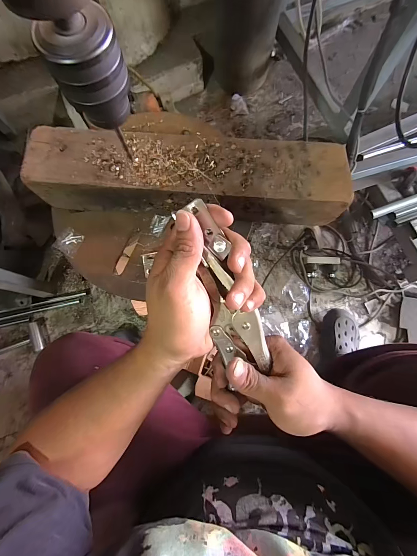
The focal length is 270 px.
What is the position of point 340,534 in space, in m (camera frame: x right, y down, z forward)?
(0.145, 0.282, 0.293)

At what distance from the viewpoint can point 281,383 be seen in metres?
0.250

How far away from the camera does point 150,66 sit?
3.139 feet

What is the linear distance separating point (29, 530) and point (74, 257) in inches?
11.89

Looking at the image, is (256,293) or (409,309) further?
(409,309)

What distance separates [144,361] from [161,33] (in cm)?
116.3

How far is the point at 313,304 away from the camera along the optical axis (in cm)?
91.0

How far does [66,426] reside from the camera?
27.3cm

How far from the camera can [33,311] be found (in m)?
0.908

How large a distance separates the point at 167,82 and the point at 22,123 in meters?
0.561

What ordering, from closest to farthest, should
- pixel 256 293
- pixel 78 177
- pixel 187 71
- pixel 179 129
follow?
pixel 256 293, pixel 78 177, pixel 179 129, pixel 187 71

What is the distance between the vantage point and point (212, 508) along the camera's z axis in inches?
12.31

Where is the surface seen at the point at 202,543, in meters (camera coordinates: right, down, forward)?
(-0.005, 0.227, 0.228)

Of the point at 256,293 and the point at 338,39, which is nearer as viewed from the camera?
the point at 256,293

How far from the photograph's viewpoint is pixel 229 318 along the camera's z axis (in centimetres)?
26.1

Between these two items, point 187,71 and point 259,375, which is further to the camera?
point 187,71

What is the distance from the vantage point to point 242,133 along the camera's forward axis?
3.465 feet

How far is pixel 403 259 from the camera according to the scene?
3.045 ft

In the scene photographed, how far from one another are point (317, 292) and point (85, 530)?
838 millimetres

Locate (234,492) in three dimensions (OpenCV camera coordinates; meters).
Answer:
(0.032, 0.259, 0.322)

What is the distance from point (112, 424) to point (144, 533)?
9.4 cm

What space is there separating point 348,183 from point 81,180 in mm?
334

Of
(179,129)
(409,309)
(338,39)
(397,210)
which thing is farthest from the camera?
(338,39)
